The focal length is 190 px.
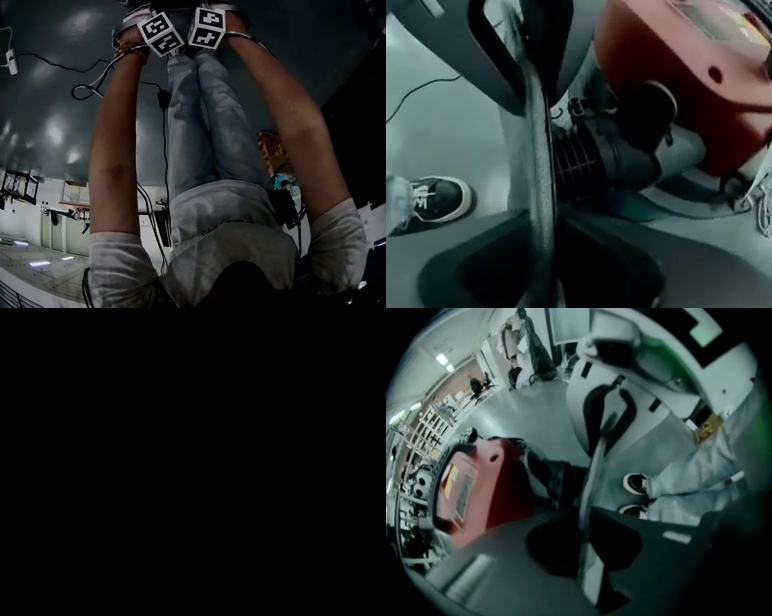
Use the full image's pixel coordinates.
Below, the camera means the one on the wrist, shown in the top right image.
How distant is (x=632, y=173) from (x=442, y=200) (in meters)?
0.43

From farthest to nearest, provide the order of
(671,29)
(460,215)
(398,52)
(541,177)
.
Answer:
(398,52)
(460,215)
(671,29)
(541,177)

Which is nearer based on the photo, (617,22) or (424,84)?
(617,22)

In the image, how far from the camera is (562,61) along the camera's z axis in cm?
11.5

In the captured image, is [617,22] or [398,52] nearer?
[617,22]

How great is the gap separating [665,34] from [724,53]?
0.200 feet

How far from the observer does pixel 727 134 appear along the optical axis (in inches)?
5.77

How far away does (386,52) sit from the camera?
21.81 inches

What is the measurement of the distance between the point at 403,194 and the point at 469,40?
0.45 m

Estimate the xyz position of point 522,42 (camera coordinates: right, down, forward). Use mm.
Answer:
(-37, -75, 112)

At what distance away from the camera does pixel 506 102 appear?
0.12 metres

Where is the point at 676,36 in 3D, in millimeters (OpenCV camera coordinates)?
(84, -92, 134)

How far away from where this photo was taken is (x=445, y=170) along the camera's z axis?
1.480ft

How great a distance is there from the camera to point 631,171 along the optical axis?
14.8cm

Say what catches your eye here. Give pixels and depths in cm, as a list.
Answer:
- red vacuum cleaner (711, 65): 13.0 cm
- grey floor (394, 60): 54.6 cm

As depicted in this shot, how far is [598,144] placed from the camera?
0.459 ft

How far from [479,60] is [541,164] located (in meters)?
0.07

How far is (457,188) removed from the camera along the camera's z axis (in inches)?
15.78
